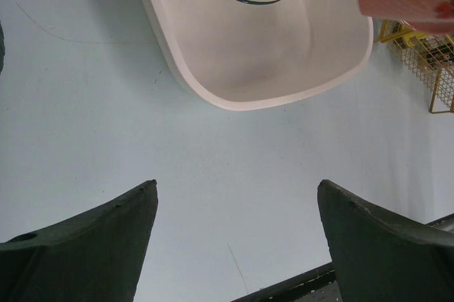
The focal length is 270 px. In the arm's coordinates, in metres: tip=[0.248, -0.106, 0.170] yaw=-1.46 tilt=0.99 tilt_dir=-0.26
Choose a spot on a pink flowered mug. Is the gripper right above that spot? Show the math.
Pink flowered mug: at (437, 17)
Spot straight below the gripper: (165, 172)
Gap right in the image ≈ 0.164 m
Gap up in the image ≈ 0.125 m
Image right, in the arm's axes = (cos(yaw), sin(yaw)) = (cos(-1.46), sin(-1.46)) = (0.111, -0.994)
Image up, in the arm's axes = (-sin(yaw), cos(yaw)) = (0.994, 0.111)
Move = gap right * image right + gap up * image up = 0.164 * (0.111, -0.994) + 0.125 * (0.994, 0.111) = (0.142, -0.149) m
Target = tip + move = (0.248, -0.106) + (0.142, -0.149) = (0.390, -0.255) m
Length of the move = sqrt(0.142^2 + (-0.149)^2) = 0.206 m
Lined up (within 0.02 m)? 0.206 >= 0.02, so no
